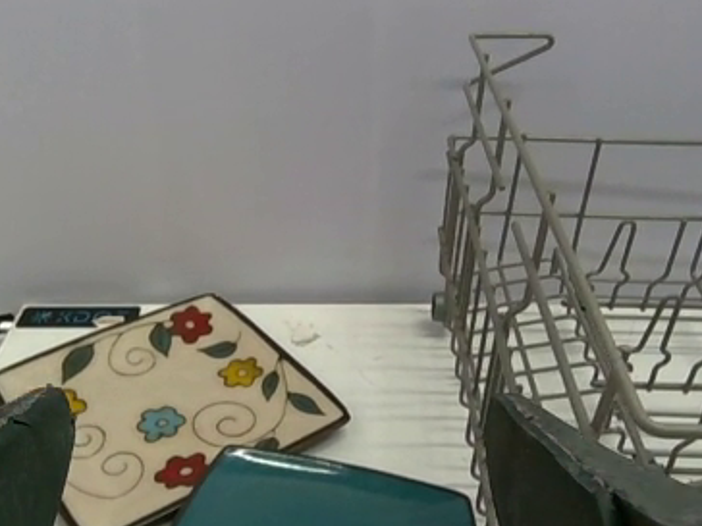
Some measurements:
Say the depth of pixel <255, 151>. I need it in mm. Format: JSON
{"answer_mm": 634}

How much depth separates pixel <448, 492> from pixel <276, 214>, in mm? Format: JSON
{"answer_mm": 185}

Could you figure out which of pixel <209, 160> and pixel <301, 457> is farther away? Format: JSON
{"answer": "pixel <209, 160>"}

How far is pixel <296, 112> from where the picture was taken, in mm? Format: JSON
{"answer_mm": 619}

Report the depth value at pixel <540, 451>. I need it in mm. Format: JSON
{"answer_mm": 113}

